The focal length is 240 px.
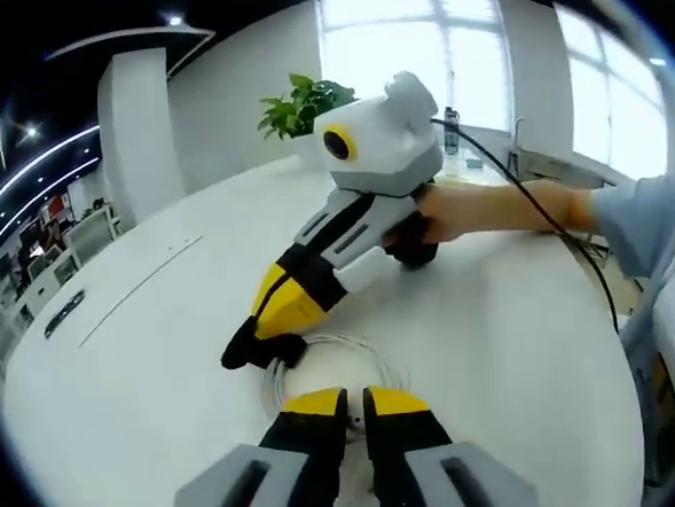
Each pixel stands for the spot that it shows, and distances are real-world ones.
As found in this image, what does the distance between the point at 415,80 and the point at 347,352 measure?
185mm

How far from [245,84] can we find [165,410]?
9.719 ft

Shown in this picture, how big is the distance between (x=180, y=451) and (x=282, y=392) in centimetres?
8.2

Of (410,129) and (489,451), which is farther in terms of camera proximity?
(410,129)

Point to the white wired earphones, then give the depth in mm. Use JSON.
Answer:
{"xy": [350, 343], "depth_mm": 154}

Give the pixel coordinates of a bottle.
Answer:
[450,129]

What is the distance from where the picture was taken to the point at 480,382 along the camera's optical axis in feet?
0.361

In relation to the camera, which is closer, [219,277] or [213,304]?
[213,304]

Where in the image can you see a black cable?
(544,215)

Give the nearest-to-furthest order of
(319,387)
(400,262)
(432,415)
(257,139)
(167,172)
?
1. (432,415)
2. (319,387)
3. (400,262)
4. (167,172)
5. (257,139)

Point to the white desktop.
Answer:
(133,330)

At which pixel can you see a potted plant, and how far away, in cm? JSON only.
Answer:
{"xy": [305, 101], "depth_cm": 65.4}

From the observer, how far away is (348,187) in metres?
0.187

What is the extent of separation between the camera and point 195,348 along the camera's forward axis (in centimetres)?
16.0

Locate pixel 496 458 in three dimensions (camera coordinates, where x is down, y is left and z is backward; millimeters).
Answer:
(100, -79, -67)

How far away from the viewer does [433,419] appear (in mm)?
67

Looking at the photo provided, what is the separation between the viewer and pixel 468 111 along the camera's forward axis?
1.645 meters

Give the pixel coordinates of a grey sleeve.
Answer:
(649, 215)

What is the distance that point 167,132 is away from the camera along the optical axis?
184.9cm

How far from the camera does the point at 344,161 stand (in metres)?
0.158

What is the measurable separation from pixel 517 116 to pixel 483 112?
0.323m

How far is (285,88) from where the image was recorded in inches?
78.45

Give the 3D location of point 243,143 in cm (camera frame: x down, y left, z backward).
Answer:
(-128.5, 109.3, -246.4)
